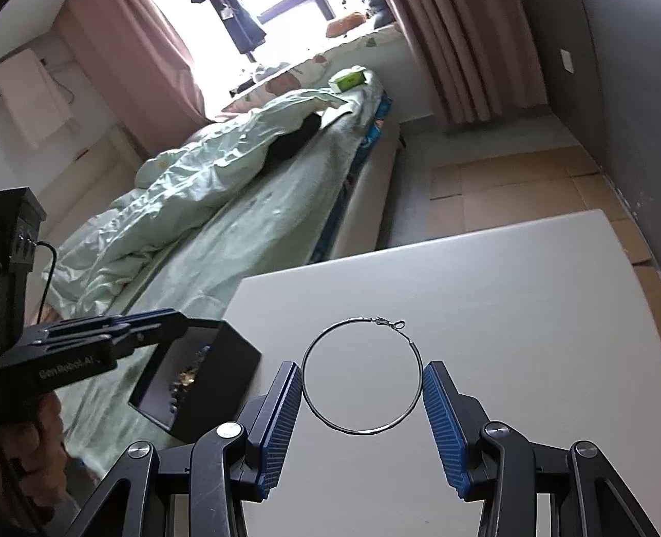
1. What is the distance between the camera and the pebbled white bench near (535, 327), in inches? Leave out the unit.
7.1
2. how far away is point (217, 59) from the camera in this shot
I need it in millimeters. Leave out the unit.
1934
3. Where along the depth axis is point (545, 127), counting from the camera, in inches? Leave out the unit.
43.0
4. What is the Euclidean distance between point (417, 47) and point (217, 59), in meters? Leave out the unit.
1.614
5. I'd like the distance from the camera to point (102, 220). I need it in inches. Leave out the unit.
46.4
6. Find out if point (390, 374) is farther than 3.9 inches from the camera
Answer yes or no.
yes
